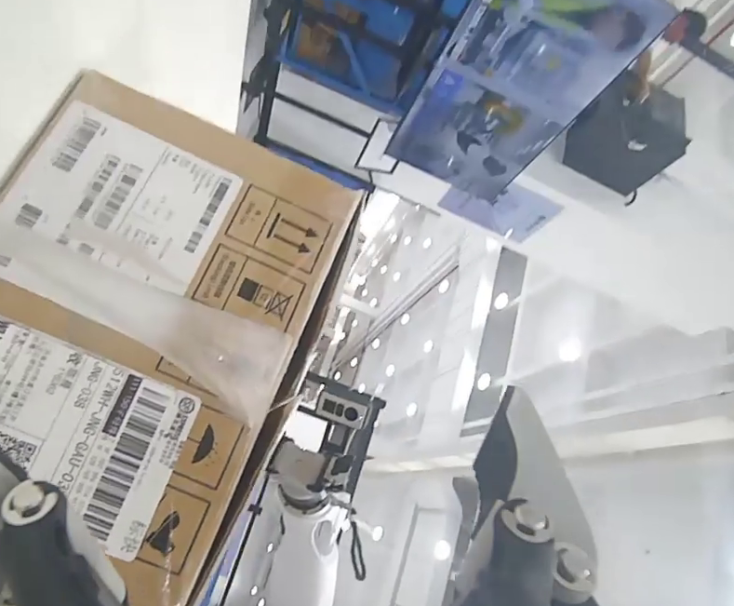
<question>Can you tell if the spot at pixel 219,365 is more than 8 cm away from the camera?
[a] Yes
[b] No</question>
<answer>a</answer>
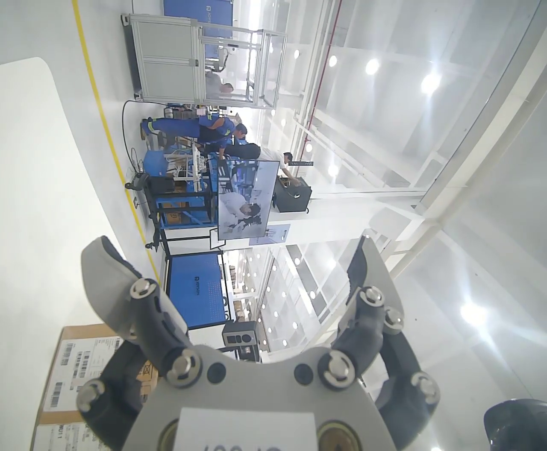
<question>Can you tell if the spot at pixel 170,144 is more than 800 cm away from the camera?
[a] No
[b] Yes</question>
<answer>a</answer>
